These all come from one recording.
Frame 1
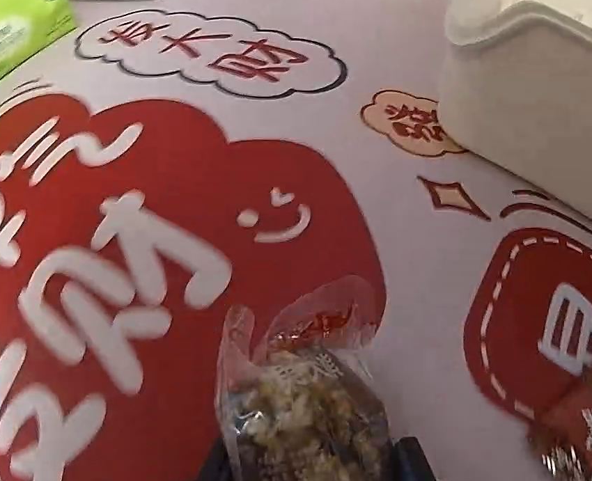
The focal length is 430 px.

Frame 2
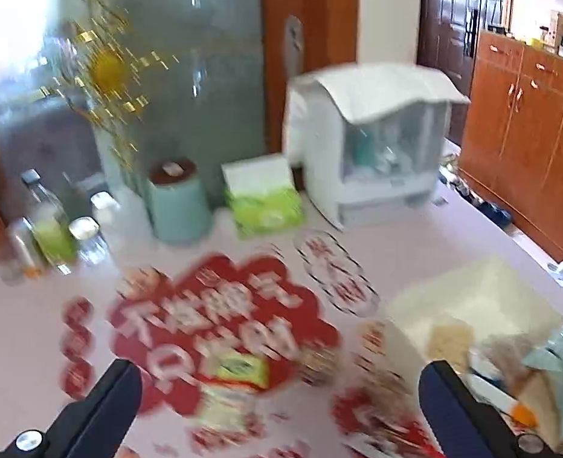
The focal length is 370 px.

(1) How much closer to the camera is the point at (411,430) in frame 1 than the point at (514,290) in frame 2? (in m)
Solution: 0.375 meters.
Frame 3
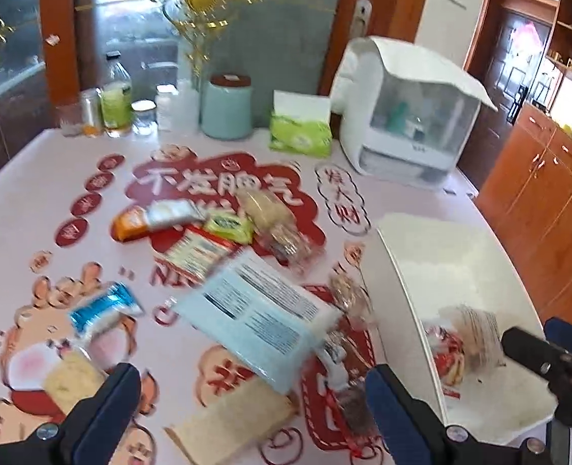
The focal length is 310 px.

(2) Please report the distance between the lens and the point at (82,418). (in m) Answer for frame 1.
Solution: 0.121 meters.
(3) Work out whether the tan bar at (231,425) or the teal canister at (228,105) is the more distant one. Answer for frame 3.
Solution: The teal canister.
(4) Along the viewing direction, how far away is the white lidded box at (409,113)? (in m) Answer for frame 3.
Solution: 0.565 meters.
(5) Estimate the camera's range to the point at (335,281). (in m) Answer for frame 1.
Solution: 0.150 meters.
